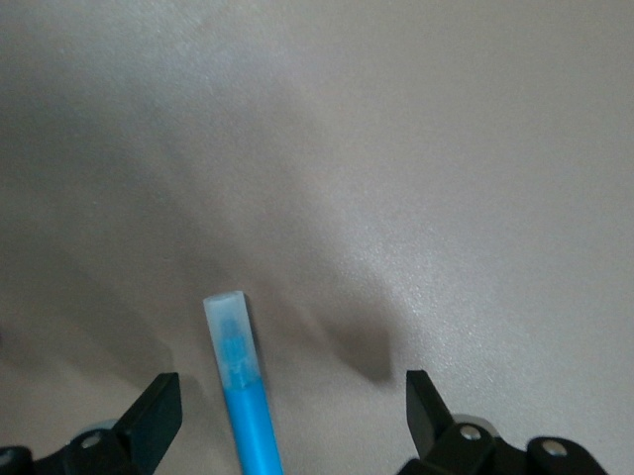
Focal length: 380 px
Q: Measure the gap from the fingertips to the blue marker near (245, 401). (in inches)
A: 1.0 inches
